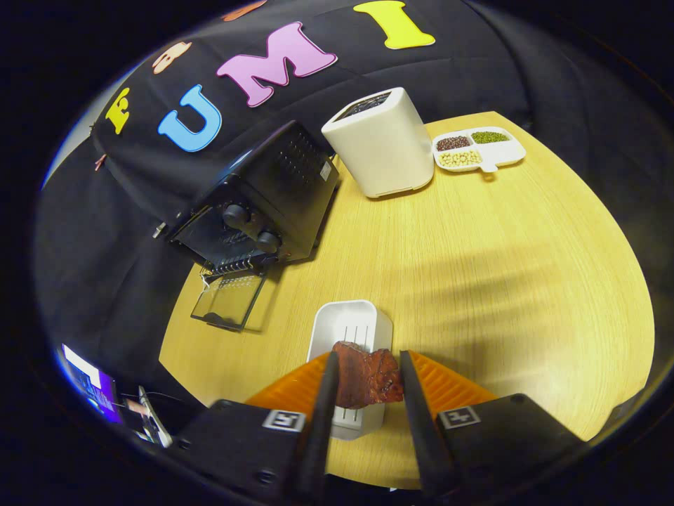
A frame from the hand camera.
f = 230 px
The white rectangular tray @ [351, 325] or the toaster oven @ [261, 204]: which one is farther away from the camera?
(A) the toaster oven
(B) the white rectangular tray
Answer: A
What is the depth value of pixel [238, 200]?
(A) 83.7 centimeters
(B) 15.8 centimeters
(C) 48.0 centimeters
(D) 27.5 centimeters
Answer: D
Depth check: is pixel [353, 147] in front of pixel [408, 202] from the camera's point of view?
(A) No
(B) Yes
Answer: B
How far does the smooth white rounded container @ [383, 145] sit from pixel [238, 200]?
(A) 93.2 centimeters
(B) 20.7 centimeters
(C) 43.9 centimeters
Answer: B
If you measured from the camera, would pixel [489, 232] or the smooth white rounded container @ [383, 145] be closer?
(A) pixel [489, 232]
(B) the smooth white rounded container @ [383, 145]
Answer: A
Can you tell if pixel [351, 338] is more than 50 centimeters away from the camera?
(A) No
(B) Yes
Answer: A
